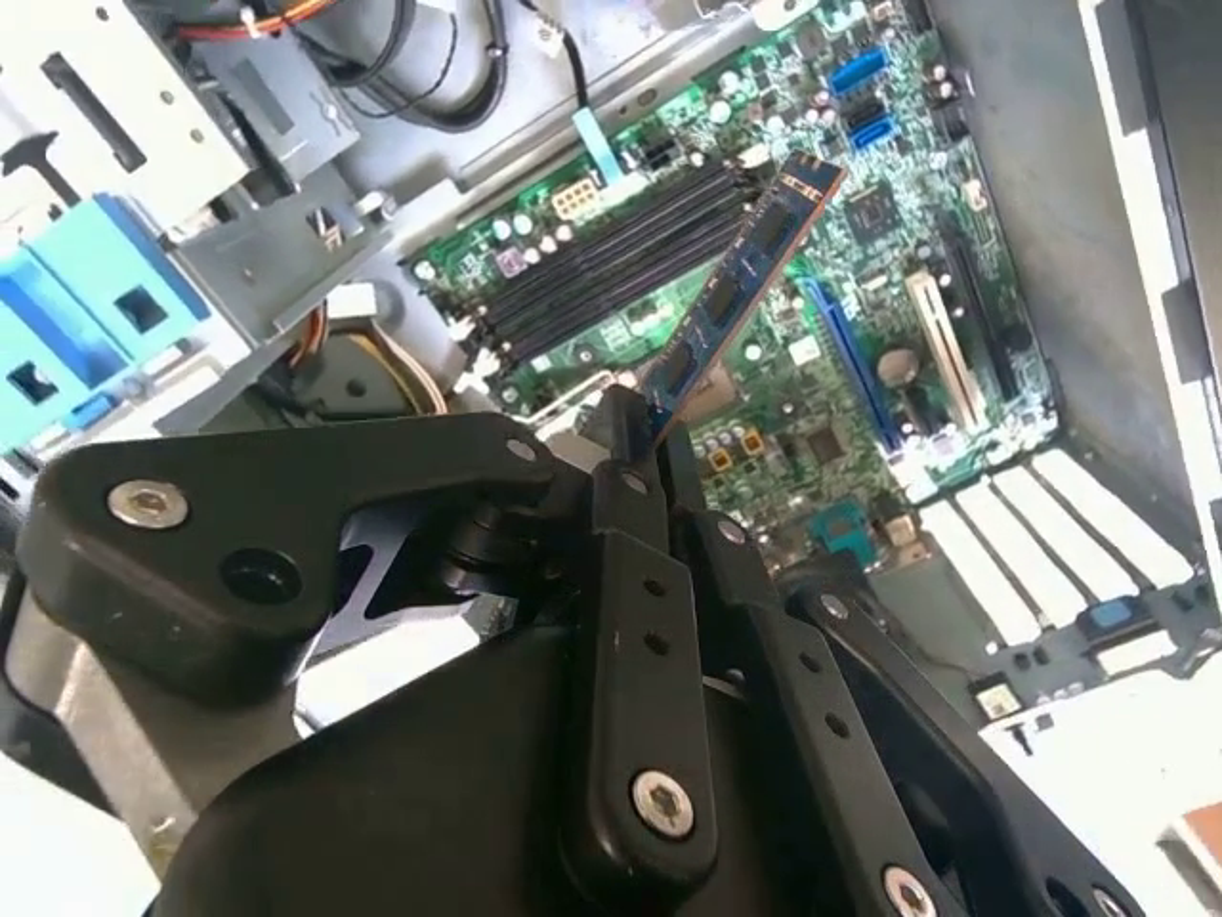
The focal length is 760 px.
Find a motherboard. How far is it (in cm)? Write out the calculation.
Position in the image: (884, 377)
Edge pixels: (650, 113), (915, 537)
Span in the image = sqrt((915 - 650)^2 + (537 - 113)^2) = 500 px
Actual span ≈ 24.6 cm
Distance = focal length * actual span / span in the image = 760 * 24.6 / 500 = 37.4 cm
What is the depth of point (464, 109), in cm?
33.0
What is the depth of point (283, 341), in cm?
31.7
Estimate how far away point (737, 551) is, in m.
0.117
